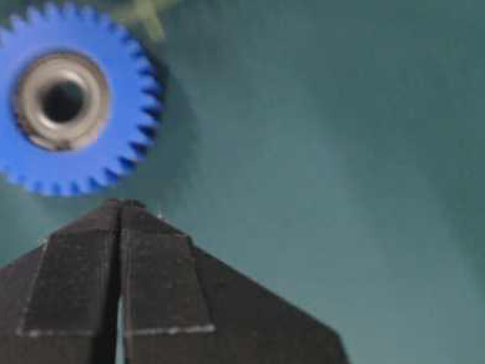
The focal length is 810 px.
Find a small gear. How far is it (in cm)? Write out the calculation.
Location: (66, 97)
Endpoints: (66, 5), (66, 195)
Apparent size = 195 − 5 = 190 px
Real size ≈ 6.2 cm
Distance from the camera = focal length × real size / apparent size = 810 × 6.2 / 190 = 26.4 cm
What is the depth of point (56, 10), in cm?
26.7
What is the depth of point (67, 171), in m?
0.264
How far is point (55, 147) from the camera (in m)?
0.269
